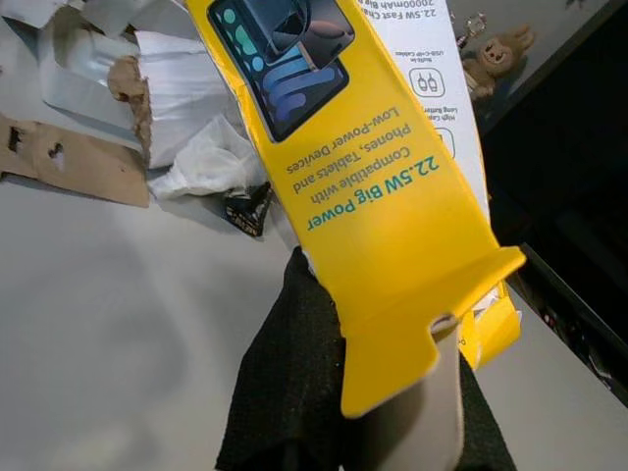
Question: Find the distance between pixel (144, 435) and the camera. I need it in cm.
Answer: 16.7

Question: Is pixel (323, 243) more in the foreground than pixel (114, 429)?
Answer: Yep

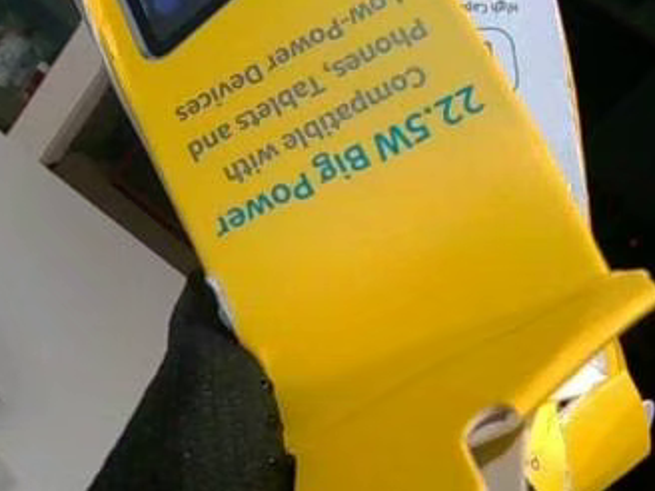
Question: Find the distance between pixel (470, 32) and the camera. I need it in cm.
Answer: 8.5

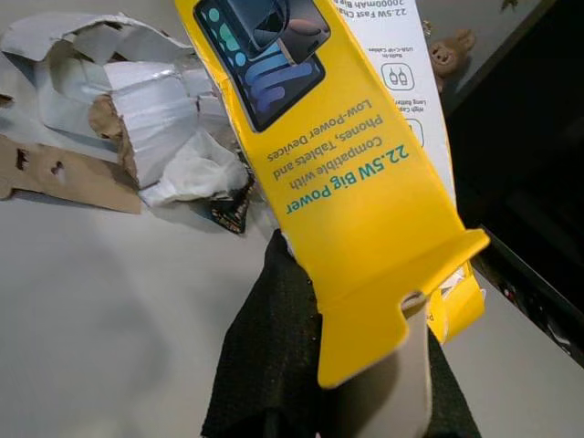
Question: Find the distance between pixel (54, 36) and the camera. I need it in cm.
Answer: 26.5

